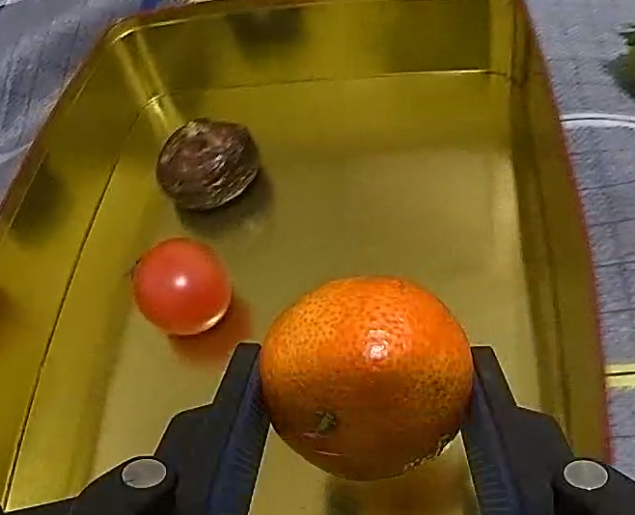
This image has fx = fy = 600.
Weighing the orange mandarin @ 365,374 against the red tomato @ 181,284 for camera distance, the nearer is the orange mandarin.
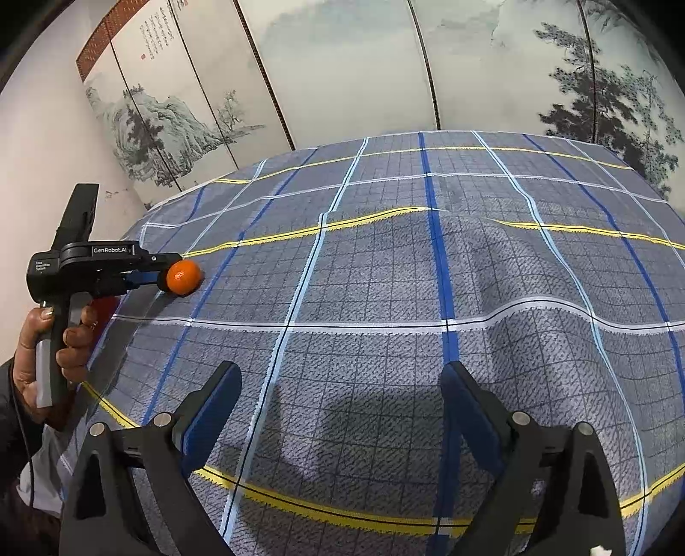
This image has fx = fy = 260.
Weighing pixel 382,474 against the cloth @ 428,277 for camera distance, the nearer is pixel 382,474.
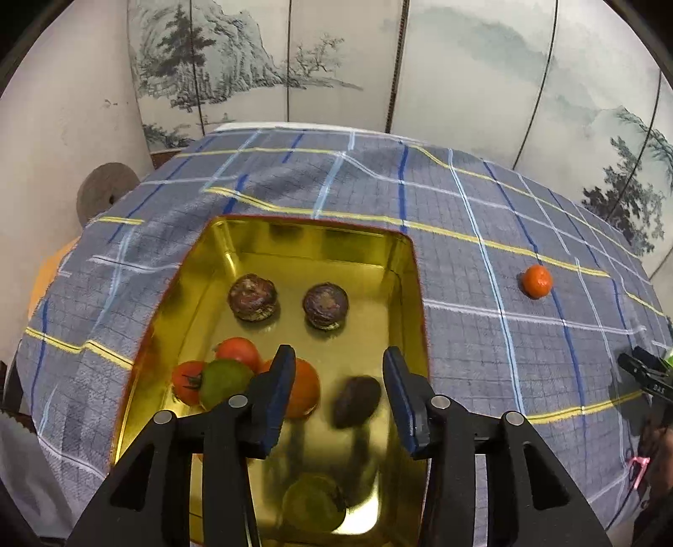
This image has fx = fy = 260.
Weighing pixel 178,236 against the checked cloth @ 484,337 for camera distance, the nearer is the checked cloth @ 484,337.
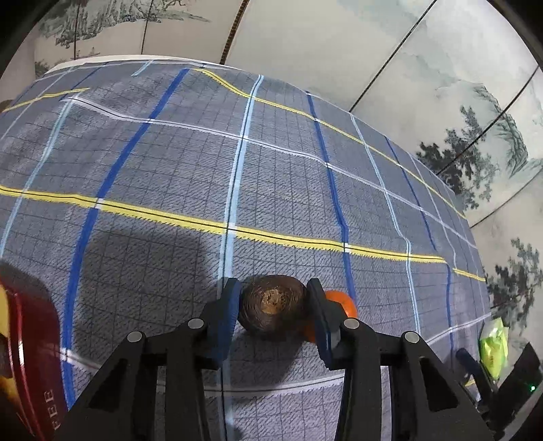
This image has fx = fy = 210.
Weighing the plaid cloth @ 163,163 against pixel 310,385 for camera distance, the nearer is pixel 310,385.
